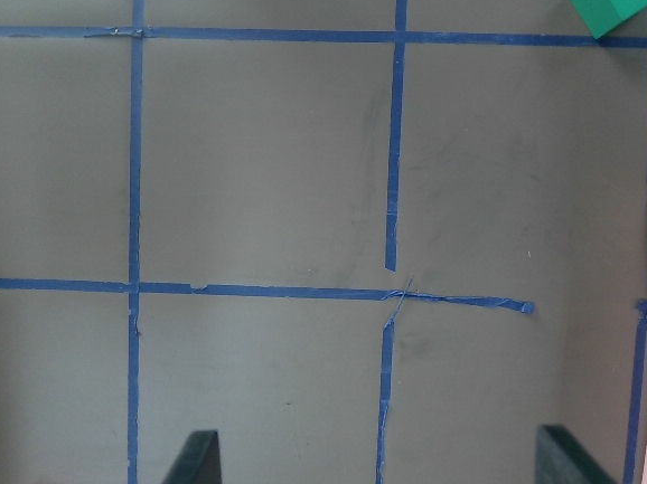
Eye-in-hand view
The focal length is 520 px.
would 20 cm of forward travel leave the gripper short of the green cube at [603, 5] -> Yes
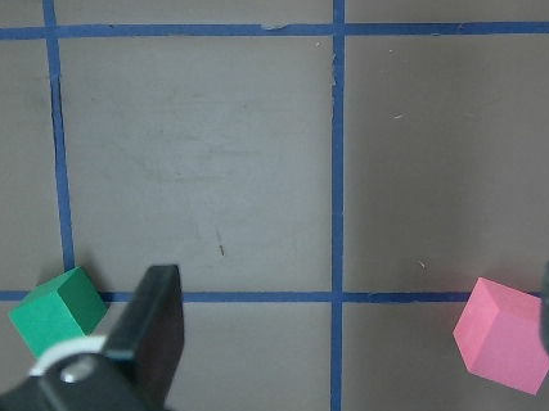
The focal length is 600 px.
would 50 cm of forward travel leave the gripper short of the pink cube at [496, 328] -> No
